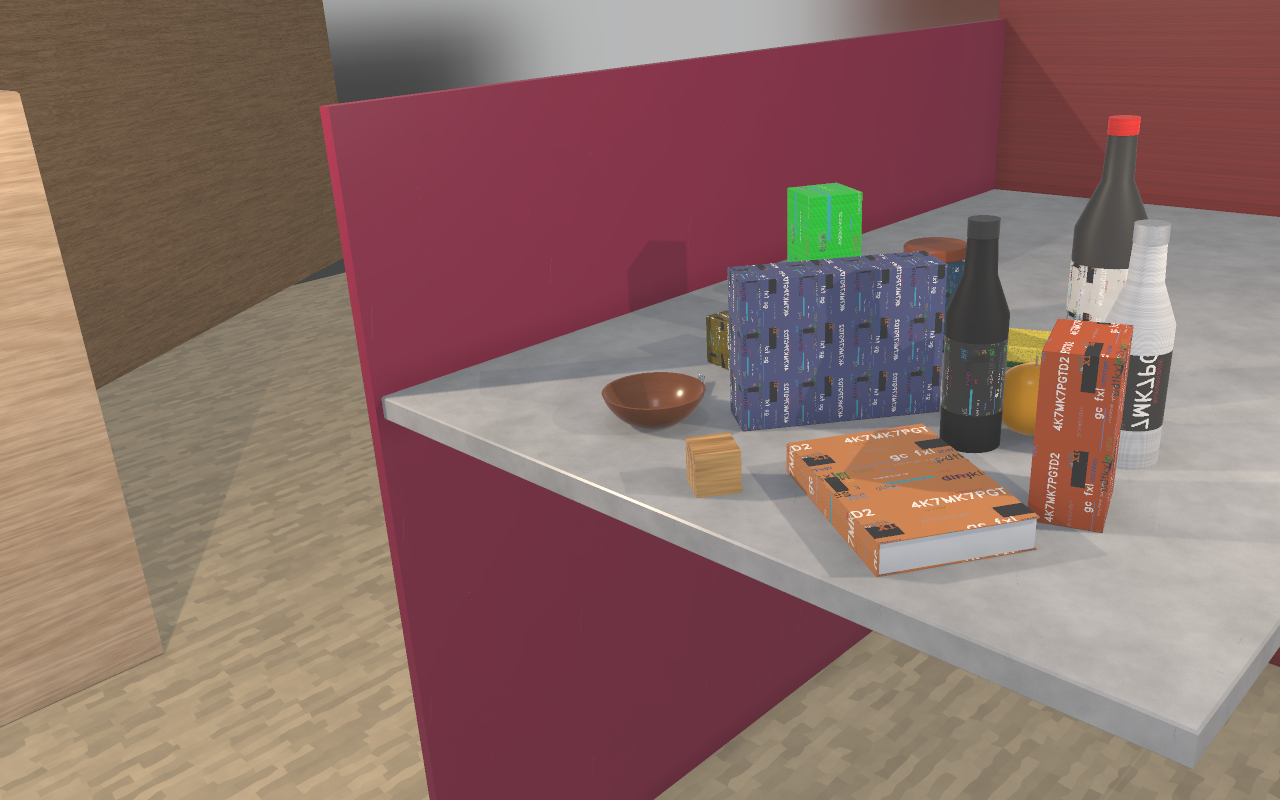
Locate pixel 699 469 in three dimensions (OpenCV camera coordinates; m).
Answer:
(0.056, 0.065, 0.992)

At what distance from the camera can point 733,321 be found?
1132mm

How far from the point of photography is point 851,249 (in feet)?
4.349

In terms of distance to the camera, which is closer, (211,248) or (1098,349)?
(1098,349)

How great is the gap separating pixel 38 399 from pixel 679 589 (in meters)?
1.334

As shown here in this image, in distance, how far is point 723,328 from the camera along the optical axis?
1310 millimetres

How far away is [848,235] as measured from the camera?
1.318m

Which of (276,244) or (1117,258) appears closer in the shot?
(1117,258)

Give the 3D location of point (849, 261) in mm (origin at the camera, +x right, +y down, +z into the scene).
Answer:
(224, -148, 1131)

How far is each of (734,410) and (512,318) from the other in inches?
15.29

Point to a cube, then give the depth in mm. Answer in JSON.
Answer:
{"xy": [713, 465], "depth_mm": 993}

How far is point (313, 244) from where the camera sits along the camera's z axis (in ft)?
18.670

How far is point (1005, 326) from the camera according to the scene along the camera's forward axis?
1022 millimetres

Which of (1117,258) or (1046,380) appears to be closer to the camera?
(1046,380)

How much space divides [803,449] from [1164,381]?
33.7 centimetres

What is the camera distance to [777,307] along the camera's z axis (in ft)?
3.598

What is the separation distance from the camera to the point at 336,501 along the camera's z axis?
3.101 metres

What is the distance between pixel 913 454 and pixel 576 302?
0.638 metres

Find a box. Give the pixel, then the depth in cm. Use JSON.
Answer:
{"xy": [1079, 422], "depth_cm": 87.7}
